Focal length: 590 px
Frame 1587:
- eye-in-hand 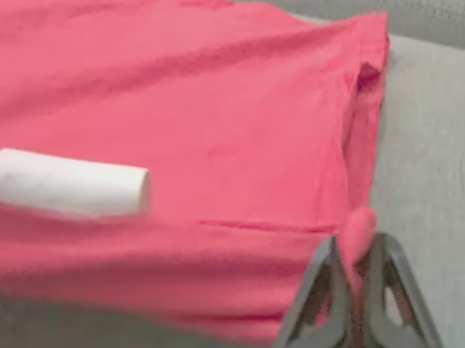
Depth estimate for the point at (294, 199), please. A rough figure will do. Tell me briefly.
About 197 millimeters.
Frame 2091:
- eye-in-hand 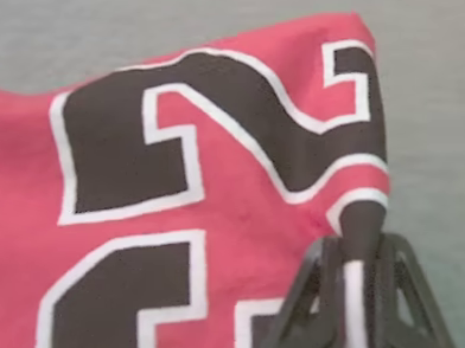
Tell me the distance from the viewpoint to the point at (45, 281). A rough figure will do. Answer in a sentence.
The depth is 147 millimeters.
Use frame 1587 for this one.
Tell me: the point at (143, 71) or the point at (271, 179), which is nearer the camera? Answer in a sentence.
The point at (271, 179) is closer.
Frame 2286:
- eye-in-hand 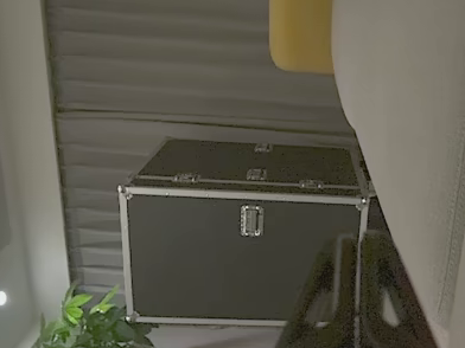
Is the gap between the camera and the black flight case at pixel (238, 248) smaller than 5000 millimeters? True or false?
True.
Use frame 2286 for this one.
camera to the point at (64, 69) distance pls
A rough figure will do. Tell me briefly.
Somewhere near 3827 millimeters.
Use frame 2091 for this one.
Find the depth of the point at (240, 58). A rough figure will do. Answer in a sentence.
The camera is 148 millimeters from the point at (240, 58).
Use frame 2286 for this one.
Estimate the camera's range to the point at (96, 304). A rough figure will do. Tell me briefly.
Estimated at 3766 millimeters.
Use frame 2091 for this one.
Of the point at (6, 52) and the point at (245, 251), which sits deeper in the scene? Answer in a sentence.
It would be the point at (6, 52).
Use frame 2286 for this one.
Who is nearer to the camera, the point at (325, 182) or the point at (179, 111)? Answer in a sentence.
I'd say the point at (325, 182).
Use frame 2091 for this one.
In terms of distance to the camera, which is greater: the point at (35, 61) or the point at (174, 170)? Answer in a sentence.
That would be the point at (35, 61).
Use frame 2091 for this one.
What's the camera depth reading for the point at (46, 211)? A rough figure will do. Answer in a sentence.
That's 160 millimeters.
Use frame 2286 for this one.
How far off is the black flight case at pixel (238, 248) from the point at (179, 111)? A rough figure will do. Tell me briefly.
1278 millimeters or so.
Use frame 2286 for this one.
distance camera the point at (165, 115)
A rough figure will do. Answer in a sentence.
The camera is 3825 millimeters from the point at (165, 115).
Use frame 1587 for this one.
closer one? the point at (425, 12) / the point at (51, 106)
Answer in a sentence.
The point at (51, 106) is nearer the lens.
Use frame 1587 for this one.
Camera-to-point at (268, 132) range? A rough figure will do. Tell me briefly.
About 237 millimeters from the camera.
